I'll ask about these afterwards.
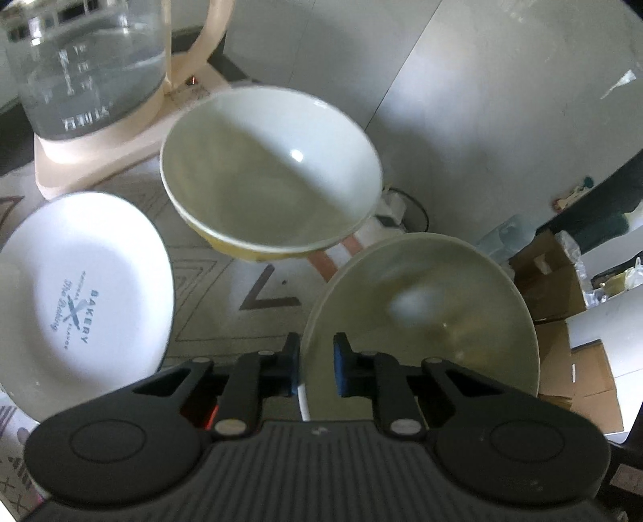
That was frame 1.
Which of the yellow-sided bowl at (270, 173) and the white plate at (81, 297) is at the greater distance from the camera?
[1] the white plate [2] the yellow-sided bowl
2
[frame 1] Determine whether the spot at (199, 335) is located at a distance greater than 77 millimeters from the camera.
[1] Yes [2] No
1
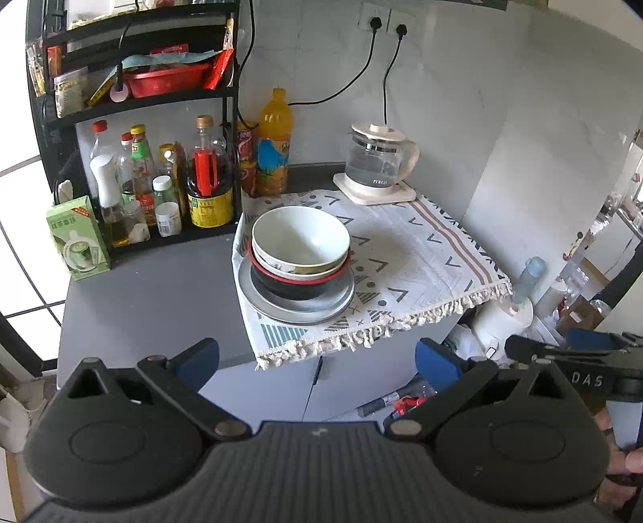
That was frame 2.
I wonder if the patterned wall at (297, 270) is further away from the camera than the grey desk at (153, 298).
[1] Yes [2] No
2
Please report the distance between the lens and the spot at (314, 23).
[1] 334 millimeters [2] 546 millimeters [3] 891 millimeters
2
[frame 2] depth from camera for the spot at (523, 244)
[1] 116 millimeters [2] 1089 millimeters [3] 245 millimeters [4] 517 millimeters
2
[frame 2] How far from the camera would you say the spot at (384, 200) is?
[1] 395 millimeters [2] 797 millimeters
2
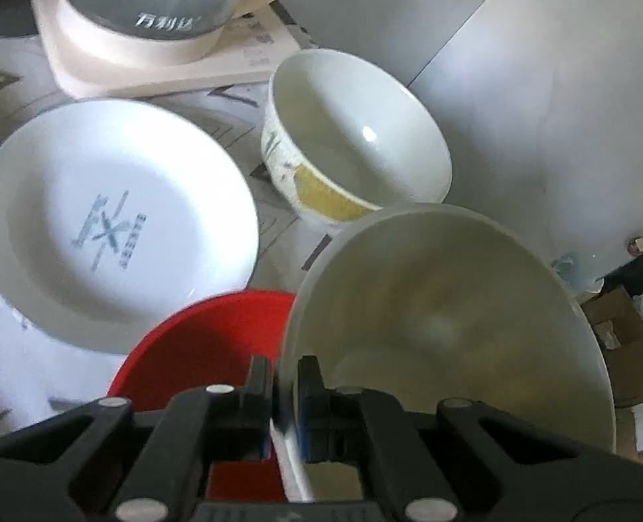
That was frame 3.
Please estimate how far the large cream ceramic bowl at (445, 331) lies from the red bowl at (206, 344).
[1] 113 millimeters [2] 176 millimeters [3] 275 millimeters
1
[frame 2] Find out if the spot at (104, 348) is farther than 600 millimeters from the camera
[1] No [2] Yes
1
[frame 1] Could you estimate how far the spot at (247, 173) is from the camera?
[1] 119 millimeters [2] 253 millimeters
2
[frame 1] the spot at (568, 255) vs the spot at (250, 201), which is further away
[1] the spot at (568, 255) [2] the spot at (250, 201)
1
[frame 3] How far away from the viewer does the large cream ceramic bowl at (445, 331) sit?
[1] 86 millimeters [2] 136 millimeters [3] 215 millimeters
3
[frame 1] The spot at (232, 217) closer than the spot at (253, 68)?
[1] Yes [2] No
1
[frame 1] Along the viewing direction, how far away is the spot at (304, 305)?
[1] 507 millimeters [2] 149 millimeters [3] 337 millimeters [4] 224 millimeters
4
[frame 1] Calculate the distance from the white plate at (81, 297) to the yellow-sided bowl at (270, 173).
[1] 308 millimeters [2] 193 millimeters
2
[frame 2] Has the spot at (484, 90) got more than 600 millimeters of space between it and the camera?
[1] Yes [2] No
1
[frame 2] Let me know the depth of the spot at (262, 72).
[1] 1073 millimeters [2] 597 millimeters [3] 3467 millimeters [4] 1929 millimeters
2
